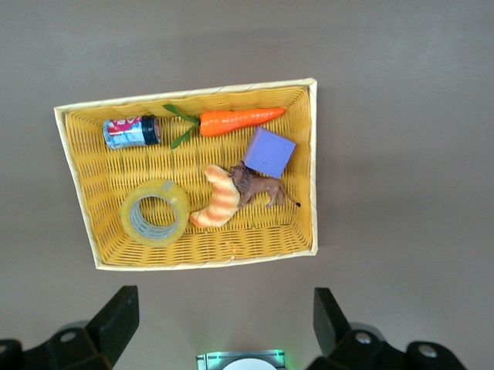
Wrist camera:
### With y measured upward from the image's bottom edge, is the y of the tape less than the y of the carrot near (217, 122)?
yes

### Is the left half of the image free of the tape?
no

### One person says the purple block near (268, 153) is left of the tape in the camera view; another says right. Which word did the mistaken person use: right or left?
left

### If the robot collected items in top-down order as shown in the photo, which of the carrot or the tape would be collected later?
the tape

